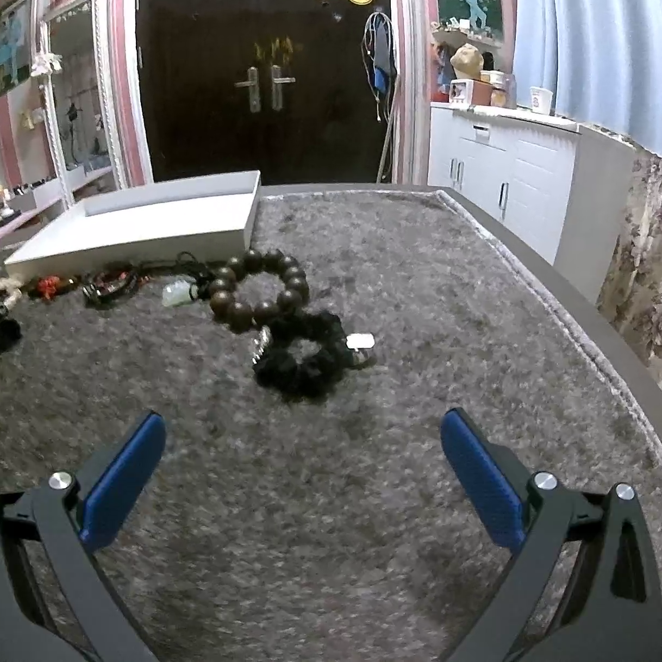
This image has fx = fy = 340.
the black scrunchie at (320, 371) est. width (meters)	0.053
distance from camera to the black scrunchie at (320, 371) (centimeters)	18.1
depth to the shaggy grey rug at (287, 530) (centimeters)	12.2
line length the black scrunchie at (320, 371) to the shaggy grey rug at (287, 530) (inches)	3.4
